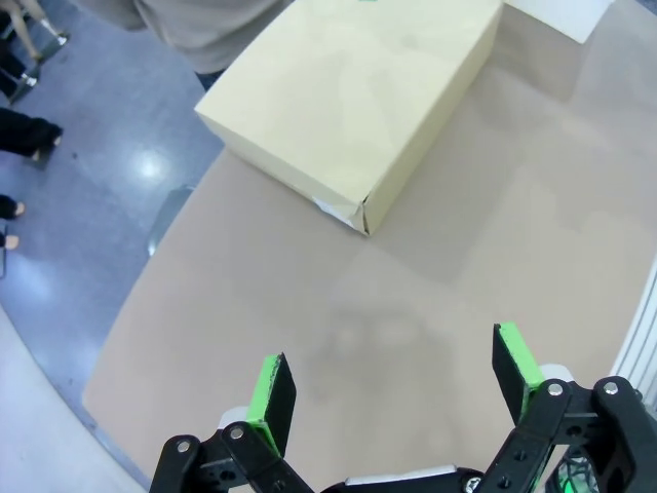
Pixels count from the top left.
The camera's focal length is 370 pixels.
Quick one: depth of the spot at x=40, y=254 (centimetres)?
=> 162.0 centimetres
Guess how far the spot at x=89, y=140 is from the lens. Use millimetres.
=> 1693 millimetres
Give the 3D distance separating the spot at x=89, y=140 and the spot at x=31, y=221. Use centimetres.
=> 61.3 centimetres
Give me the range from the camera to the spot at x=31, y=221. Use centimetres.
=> 168.2 centimetres
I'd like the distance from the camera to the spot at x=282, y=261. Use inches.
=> 17.8 inches
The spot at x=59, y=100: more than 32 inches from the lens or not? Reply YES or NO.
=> YES
